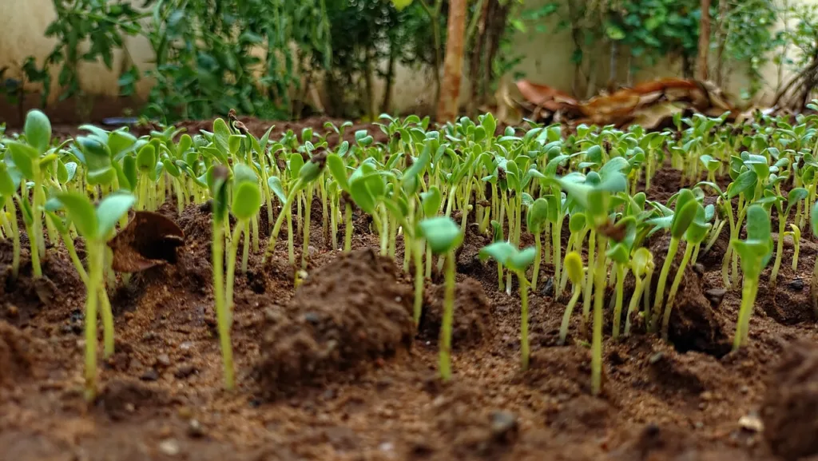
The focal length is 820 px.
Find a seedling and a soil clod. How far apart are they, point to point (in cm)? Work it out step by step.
Seedling: at (217, 268), depth: about 24.5 cm
Soil clod: at (338, 324), depth: about 25.0 cm
Gap in the image plane: about 4.0 cm
Depth gap = 25.0 - 24.5 = 0.5 cm
Straight-line distance = sqrt(gap in the image plane^2 + depth gap^2) = sqrt(4.0^2 + 0.5^2) = 4.0 cm
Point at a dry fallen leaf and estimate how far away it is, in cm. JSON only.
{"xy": [145, 242], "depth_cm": 32.6}
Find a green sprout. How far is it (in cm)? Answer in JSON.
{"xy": [599, 220], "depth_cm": 24.5}
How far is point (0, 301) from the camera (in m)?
0.297
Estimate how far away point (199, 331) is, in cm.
29.9
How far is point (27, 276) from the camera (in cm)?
31.1
